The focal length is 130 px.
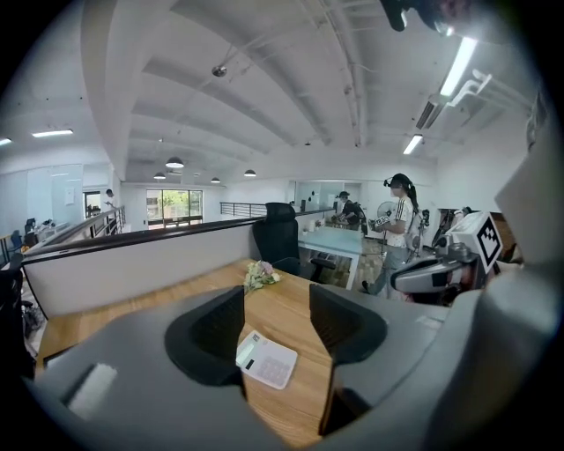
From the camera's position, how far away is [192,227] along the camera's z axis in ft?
2.223

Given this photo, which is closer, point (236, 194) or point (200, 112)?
point (200, 112)

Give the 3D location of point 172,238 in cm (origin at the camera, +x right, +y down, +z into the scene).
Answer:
(-51.4, 7.0, 53.9)

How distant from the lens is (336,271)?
7.332ft

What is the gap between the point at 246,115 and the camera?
316.0 cm

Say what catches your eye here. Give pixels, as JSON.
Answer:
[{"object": "calculator", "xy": [266, 359]}]

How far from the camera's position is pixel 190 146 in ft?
14.340

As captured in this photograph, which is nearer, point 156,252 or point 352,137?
point 156,252

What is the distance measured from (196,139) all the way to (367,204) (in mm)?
7115

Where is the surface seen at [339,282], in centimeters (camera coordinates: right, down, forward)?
(96.8, 93.7, 191.7)

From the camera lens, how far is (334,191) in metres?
5.127

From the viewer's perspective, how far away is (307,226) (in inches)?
74.92

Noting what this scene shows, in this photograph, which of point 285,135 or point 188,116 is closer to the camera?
point 188,116

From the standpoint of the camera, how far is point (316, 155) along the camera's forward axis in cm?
509.0

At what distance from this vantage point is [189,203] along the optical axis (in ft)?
19.533

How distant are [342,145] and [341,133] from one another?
0.726 m

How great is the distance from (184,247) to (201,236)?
0.108m

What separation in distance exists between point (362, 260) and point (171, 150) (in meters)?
7.809
